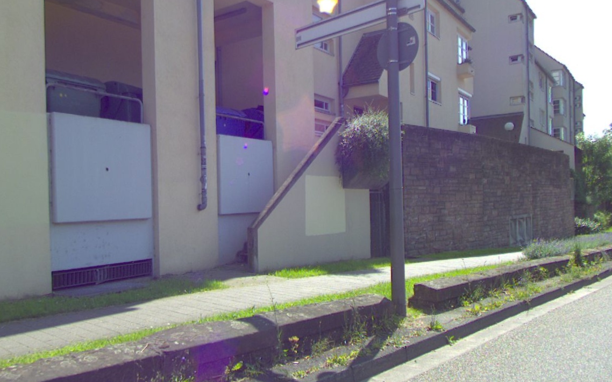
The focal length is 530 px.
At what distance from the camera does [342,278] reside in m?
9.47

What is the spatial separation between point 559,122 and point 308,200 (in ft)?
168

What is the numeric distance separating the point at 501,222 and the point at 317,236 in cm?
1058

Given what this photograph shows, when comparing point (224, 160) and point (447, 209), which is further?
point (447, 209)

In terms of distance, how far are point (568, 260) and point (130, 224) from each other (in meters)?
9.64

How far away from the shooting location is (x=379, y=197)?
15383 millimetres

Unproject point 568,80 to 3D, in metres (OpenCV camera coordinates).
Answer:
(25.79, -10.60, 58.70)

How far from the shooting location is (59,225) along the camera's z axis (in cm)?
755

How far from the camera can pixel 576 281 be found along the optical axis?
11133 mm

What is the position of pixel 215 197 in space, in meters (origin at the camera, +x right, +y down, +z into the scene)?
(-1.82, 0.13, 10.55)

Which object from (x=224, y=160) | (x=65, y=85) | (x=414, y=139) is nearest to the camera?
(x=65, y=85)

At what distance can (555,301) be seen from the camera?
9.61 meters

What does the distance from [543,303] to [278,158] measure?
20.0 feet

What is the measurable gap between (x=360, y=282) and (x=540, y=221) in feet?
59.1

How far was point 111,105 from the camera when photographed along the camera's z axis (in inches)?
374

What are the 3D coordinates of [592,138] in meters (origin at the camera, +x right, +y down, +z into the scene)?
(20.01, -3.57, 41.84)

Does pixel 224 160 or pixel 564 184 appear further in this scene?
pixel 564 184

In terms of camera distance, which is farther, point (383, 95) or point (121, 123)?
point (383, 95)

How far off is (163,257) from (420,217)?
882 cm

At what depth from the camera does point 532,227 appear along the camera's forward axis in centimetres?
2405

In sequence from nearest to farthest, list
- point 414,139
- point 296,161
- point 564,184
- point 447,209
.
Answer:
point 296,161 < point 414,139 < point 447,209 < point 564,184

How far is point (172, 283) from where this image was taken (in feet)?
27.6

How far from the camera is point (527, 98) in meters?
39.1
